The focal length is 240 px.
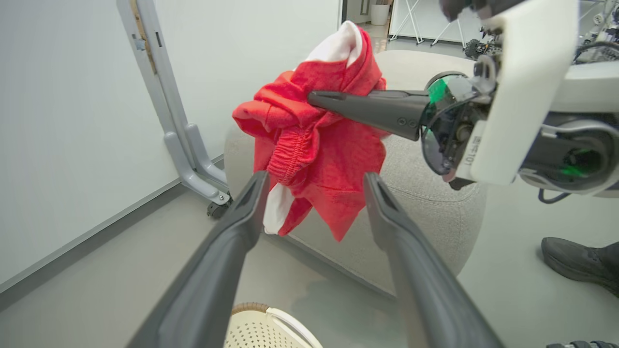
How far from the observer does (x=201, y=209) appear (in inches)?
30.07

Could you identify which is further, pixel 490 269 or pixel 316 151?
pixel 490 269

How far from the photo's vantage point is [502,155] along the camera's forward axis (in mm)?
106

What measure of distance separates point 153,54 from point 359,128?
2.167 feet

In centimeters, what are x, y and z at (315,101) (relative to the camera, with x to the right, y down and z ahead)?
(0.4, -4.6, 16.7)

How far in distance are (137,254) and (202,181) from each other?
262 millimetres

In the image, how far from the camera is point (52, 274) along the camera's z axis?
1.860ft

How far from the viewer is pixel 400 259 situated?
0.239 ft

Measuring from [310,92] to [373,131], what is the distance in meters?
0.054

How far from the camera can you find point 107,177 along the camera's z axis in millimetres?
592

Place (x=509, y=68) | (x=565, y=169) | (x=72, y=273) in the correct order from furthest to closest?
(x=72, y=273)
(x=565, y=169)
(x=509, y=68)

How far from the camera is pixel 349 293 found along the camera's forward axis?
1.828 ft

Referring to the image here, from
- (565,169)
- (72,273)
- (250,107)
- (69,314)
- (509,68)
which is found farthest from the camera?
(72,273)

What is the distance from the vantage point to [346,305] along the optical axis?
0.536m

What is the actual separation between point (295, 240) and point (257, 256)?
0.142 meters

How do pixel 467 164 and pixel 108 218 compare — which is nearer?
pixel 467 164

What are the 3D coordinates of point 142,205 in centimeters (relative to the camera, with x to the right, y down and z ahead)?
(-55.3, 13.1, 76.8)

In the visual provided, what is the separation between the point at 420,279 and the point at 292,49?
1109mm

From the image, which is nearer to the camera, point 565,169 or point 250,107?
point 565,169

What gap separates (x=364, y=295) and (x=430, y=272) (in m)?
0.570

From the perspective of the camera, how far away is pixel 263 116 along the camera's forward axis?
165mm

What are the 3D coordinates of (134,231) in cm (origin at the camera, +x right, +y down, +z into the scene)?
(-52.0, 19.4, 68.7)

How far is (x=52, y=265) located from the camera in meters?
0.586
